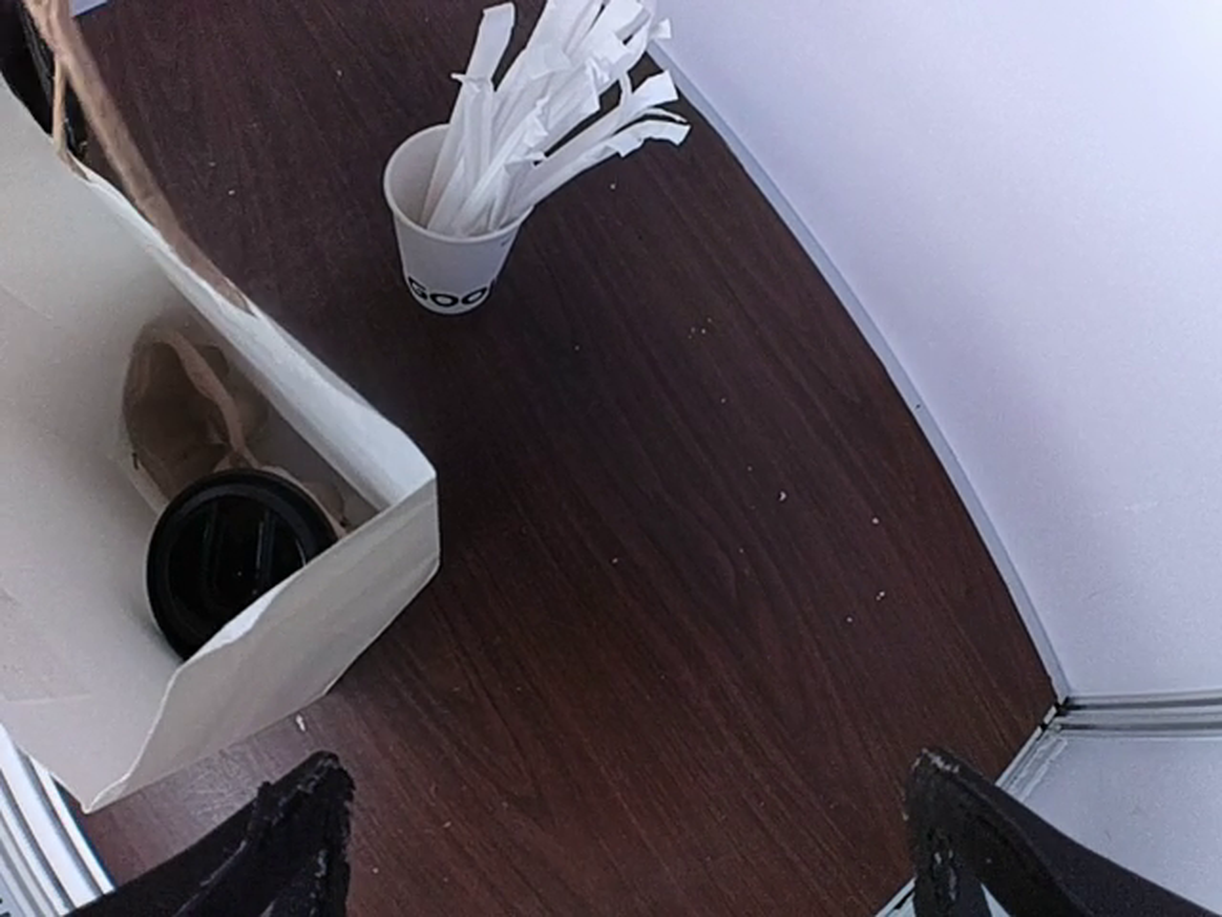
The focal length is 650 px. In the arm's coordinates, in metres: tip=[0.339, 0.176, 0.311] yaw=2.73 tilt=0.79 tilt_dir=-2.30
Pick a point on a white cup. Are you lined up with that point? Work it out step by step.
White cup: pixel (451, 276)
Going straight down, the gripper lands at: (480, 702)
Offset right in the image ≈ -0.037 m
Offset up in the image ≈ 0.244 m
Image right, in the arm's axes = (cos(yaw), sin(yaw)) = (cos(2.73), sin(2.73)) = (-0.916, 0.400)
Image up, in the arm's axes = (-sin(yaw), cos(yaw)) = (-0.400, -0.916)
Move = offset right · image right + offset up · image up = -0.037 · (-0.916, 0.400) + 0.244 · (-0.400, -0.916) = (-0.064, -0.238) m
Goal = tip + move = (0.339, 0.176) + (-0.064, -0.238) = (0.275, -0.062) m
Distance to move = √((-0.064)² + (-0.238)²) = 0.246 m
Lined up (within 0.02 m)? 0.246 ≥ 0.02, so no
